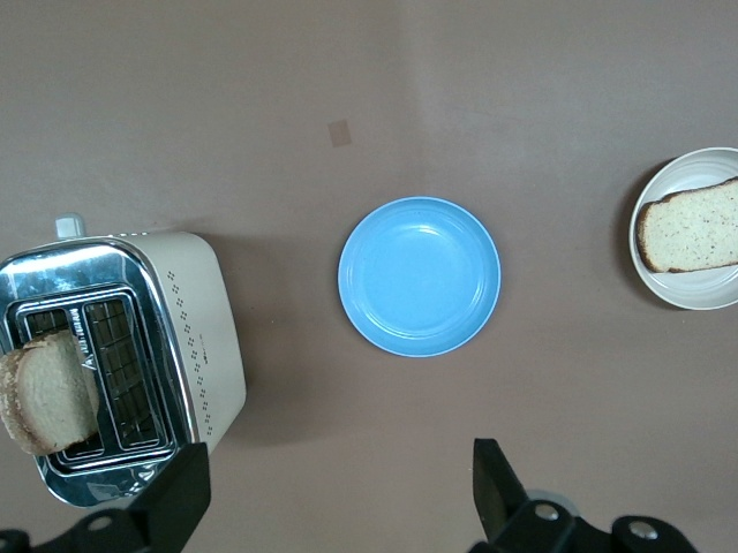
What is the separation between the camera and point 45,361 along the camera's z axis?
14.96 inches

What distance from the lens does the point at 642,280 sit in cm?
55.1

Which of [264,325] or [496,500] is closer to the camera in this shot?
[496,500]

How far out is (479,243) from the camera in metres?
0.547

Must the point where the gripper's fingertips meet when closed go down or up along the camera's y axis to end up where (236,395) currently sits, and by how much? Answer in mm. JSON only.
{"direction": "down", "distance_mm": 74}

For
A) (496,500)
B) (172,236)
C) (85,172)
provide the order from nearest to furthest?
(496,500)
(172,236)
(85,172)

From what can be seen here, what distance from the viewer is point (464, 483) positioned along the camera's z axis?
0.609m

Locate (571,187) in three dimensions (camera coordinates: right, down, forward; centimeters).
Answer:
(24.8, -11.7, 55.5)

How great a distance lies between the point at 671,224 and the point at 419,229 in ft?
1.015

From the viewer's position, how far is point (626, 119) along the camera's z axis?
544 mm

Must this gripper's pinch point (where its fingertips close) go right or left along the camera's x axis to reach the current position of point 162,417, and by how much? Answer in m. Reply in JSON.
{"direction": "left", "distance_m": 0.183}

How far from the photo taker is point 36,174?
1.798 ft

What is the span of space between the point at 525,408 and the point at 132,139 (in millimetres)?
608

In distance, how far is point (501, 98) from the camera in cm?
54.0

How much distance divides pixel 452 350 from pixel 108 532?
511 millimetres

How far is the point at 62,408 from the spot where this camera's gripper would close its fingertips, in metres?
0.349

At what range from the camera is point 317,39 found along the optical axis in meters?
0.529

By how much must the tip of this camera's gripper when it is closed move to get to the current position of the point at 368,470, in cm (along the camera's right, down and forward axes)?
(0.4, 19.6, 44.2)

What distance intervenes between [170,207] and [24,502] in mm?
453

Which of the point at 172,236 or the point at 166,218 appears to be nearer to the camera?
the point at 172,236

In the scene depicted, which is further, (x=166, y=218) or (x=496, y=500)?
(x=166, y=218)

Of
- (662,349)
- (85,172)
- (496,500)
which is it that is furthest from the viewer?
(662,349)

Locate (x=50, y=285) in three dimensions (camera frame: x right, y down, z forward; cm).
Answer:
(-28.1, 0.3, 38.5)

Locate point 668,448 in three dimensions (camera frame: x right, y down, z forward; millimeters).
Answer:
(403, 229, 604)

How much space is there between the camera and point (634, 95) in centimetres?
54.0

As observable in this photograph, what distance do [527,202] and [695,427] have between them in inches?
15.27

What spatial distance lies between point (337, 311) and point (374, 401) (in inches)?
5.14
